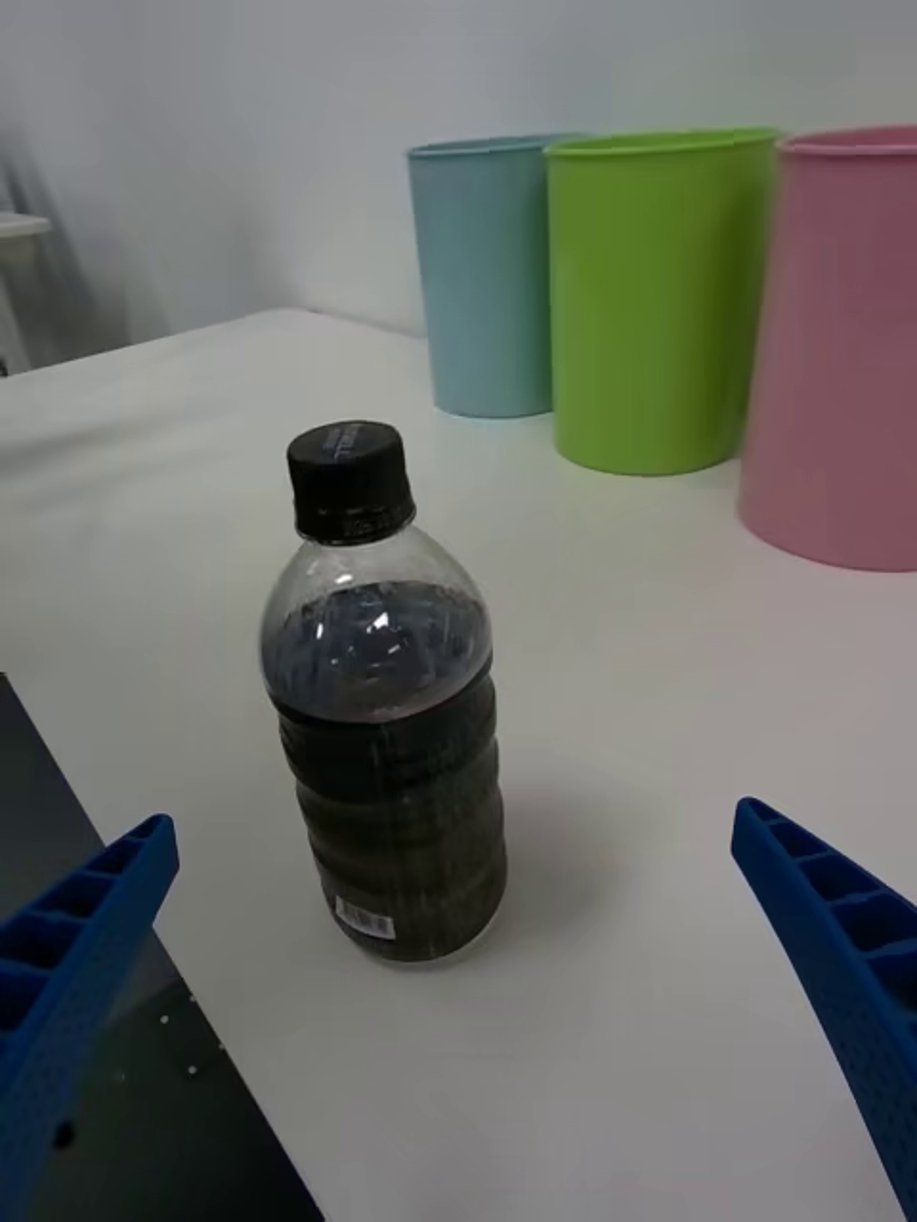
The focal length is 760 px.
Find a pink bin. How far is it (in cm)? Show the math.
Pixel: (831, 426)
Opposite edges: (828, 134), (828, 562)
Apparent size = 562 − 134 = 428 px
Physical size ≈ 25.6 cm
Depth = focal length × physical size ÷ apparent size = 760 × 25.6 ÷ 428 = 45.5 cm
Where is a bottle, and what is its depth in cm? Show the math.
Pixel: (377, 669)
Opposite edges: (272, 699), (491, 683)
Apparent size = √((491 − 272)² + (699 − 683)²) = 220 px
Physical size ≈ 6.2 cm
Depth = focal length × physical size ÷ apparent size = 760 × 6.2 ÷ 220 = 21.4 cm
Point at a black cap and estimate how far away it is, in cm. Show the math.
Pixel: (348, 482)
Opposite edges: (295, 490), (405, 475)
Apparent size = √((405 − 295)² + (490 − 475)²) = 111 px
Physical size ≈ 2.8 cm
Depth = focal length × physical size ÷ apparent size = 760 × 2.8 ÷ 111 = 19.2 cm
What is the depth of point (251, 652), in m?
0.429
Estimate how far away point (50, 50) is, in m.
1.412
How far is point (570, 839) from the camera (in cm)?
30.6
